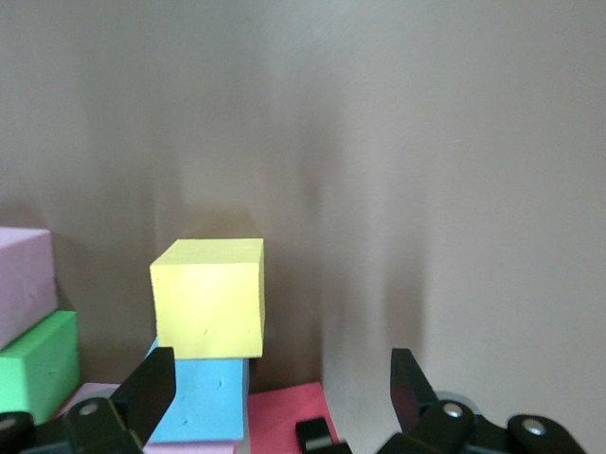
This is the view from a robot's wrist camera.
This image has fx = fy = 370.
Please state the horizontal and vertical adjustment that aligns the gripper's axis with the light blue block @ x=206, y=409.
0.050 m left, 0.052 m down

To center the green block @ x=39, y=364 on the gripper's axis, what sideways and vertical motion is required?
0.158 m left, 0.028 m down

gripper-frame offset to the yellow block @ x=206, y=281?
0.045 m left, 0.030 m up, 0.044 m forward

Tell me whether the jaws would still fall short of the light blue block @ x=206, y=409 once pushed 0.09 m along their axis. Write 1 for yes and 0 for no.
0

